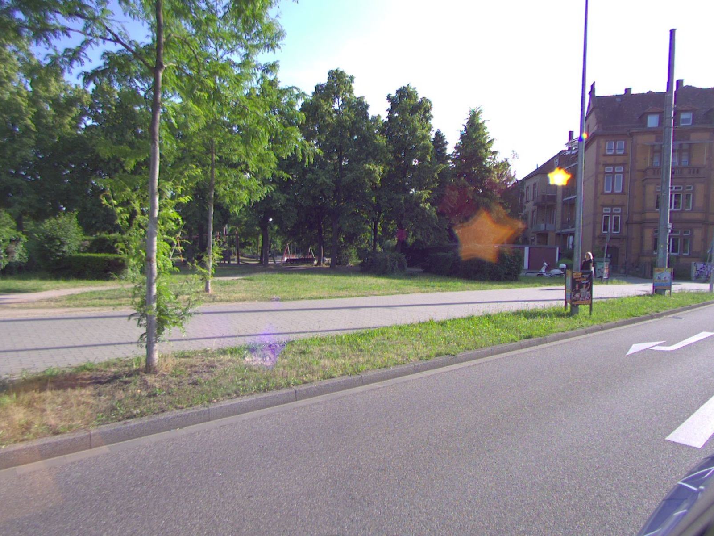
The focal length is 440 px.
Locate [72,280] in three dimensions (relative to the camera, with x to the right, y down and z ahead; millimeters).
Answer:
(-10138, 435, 15337)

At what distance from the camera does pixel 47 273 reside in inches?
635

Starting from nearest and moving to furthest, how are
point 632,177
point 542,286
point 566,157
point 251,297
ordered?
point 251,297
point 542,286
point 632,177
point 566,157

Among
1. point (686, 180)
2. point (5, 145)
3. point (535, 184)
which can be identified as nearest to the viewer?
point (5, 145)

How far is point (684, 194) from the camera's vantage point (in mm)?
39384

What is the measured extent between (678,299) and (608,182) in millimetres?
35750

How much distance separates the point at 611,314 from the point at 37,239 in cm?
1899

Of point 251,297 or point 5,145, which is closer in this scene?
point 251,297

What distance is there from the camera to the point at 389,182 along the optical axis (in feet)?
102

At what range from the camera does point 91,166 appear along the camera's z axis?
2503cm

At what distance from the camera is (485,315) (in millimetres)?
10247

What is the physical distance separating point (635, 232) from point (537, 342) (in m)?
39.7

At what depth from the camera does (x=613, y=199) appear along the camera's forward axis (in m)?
42.4

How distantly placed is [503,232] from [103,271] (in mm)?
52084

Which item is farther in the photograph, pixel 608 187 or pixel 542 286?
pixel 608 187

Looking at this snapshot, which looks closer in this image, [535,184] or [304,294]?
[304,294]

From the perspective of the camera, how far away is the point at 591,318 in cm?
1165

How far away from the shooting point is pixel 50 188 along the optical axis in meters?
24.7

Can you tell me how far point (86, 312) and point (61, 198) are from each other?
27.8 meters

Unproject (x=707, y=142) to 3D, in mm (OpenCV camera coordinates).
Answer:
(30296, -10412, 39667)

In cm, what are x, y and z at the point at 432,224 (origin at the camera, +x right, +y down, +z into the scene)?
(525, -291, 3109)

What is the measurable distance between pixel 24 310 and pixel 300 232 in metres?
31.2

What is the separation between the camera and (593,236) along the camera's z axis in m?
43.4
